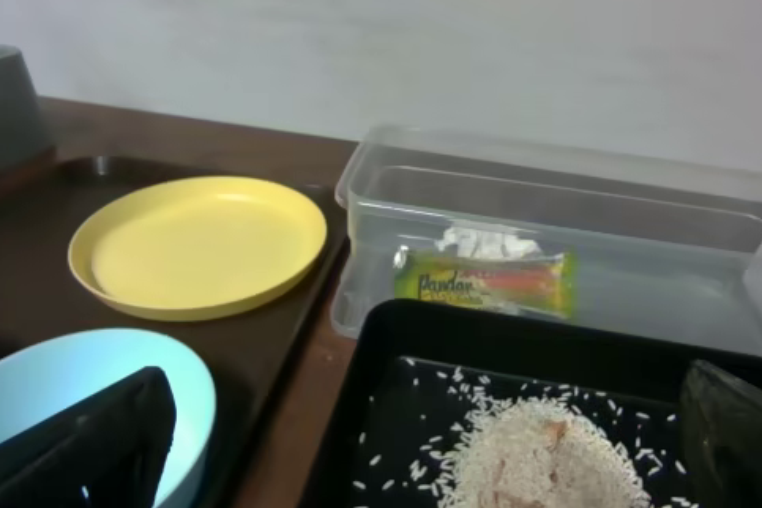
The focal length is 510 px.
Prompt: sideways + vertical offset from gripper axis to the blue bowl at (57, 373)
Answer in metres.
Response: 0.177 metres to the left, 0.100 metres down

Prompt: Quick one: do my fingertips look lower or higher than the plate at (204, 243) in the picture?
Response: lower

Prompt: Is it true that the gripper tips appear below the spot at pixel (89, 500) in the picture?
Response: no

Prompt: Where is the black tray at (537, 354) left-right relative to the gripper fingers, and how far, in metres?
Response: 0.072 metres to the right

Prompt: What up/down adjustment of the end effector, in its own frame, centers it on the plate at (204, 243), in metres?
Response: 0.112 metres down

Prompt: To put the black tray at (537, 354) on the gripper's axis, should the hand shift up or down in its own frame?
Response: down

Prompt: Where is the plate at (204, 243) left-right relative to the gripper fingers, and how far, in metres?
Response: 0.169 metres to the left

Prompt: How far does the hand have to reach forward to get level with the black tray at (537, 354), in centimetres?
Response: roughly 17.5 centimetres

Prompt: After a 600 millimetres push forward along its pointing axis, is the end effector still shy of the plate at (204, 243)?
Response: no

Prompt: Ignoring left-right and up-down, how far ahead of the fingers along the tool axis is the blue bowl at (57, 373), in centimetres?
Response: roughly 12.4 centimetres

